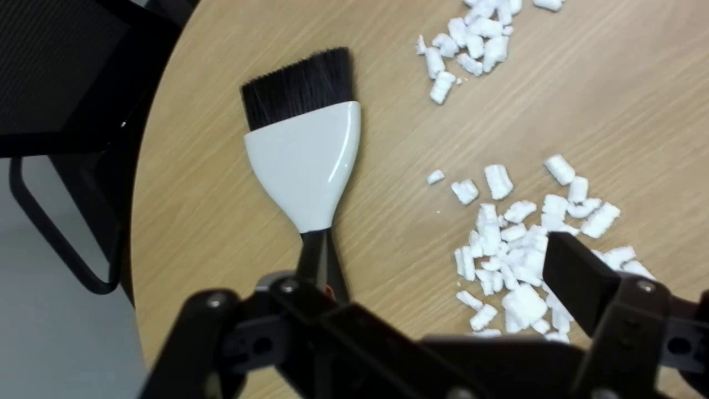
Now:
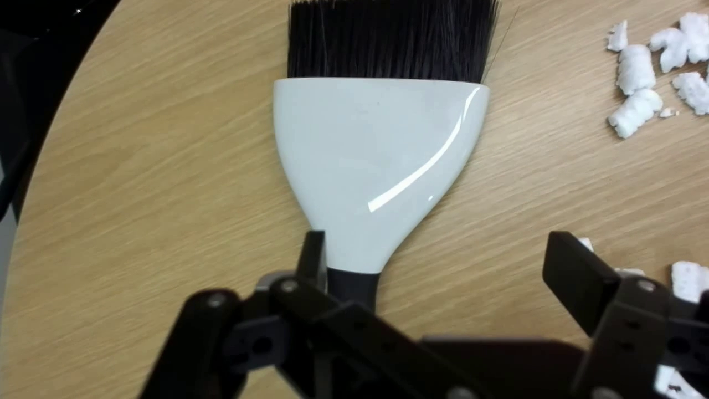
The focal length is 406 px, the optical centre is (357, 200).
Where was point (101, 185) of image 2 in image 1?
[170, 231]
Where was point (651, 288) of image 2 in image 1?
on the gripper
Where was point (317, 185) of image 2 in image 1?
[279, 188]
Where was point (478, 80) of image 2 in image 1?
[349, 98]
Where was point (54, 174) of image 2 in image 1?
[142, 233]
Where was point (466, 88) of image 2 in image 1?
[345, 105]
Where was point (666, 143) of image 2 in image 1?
[465, 98]
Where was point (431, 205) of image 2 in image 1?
[345, 179]
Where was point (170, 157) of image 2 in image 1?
[203, 200]
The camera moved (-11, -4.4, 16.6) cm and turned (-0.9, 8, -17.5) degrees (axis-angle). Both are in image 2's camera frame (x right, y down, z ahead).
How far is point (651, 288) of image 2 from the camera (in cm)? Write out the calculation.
Same point in image 1: it moves with the camera, so can't triangulate
Depth ≈ 11.4 cm
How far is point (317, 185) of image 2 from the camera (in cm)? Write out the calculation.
Same point in image 1: (279, 188)
Lens distortion: small
Without the rotation = (279, 188) rotated by (0.9, -8, 17.5) degrees = (228, 149)
Shift in x = 228 − 317 = -89 px
Pixels from centre = 228 − 357 = -129 px
Depth = (focal length × move right − pixels from centre × move ahead) ÷ shift = (406 × (-11) − (-129) × 16.6) ÷ (-89) = (-4466 − (-2141.4)) ÷ (-89) = -2324.6 ÷ (-89) = 26.1 cm
